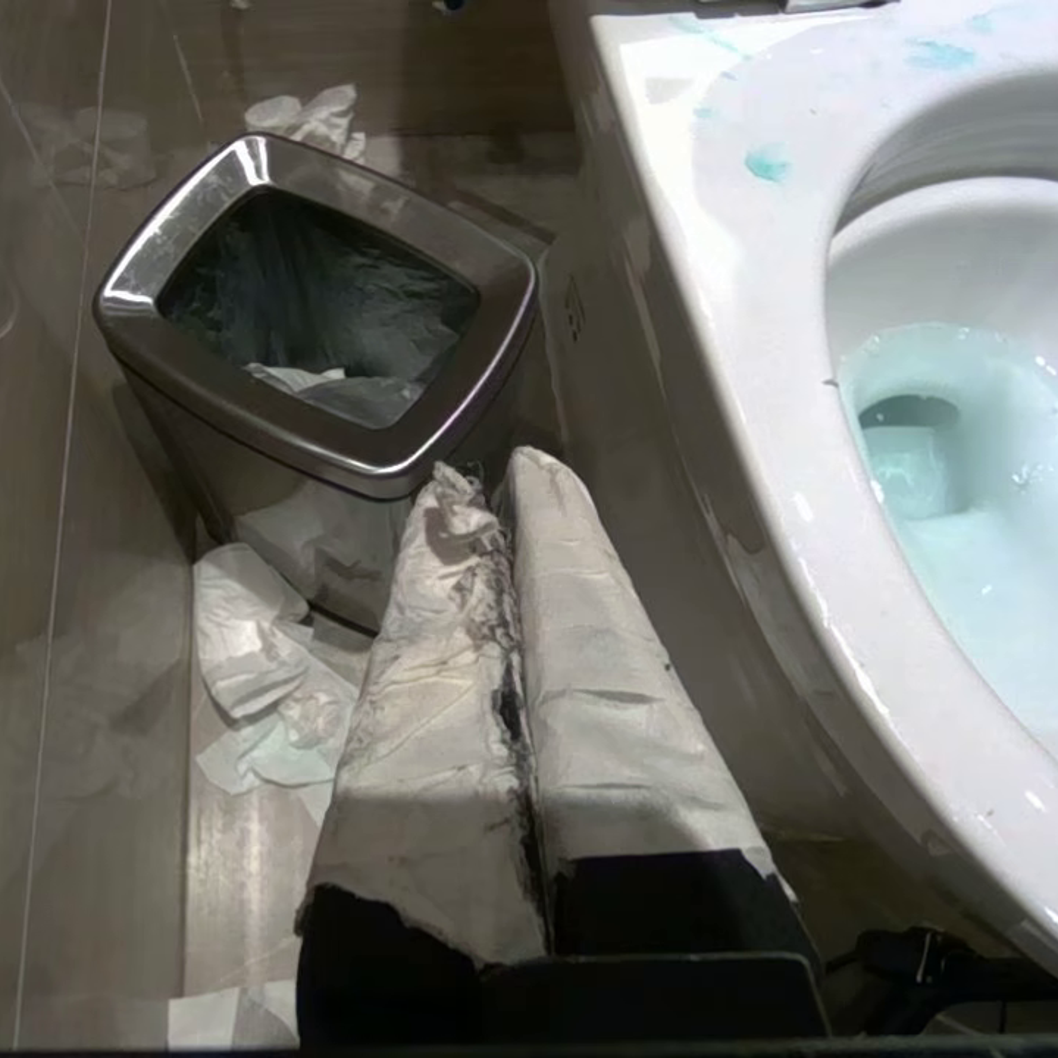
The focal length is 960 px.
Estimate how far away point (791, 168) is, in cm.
43.1
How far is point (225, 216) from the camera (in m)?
0.616
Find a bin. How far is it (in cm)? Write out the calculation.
Location: (313, 306)
Endpoints: (134, 238), (467, 462)
Apparent size = √((467 − 134)² + (462 − 238)²) = 401 px
Physical size ≈ 25.8 cm
Depth = focal length × physical size / apparent size = 960 × 25.8 / 401 = 61.8 cm
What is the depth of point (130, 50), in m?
0.707
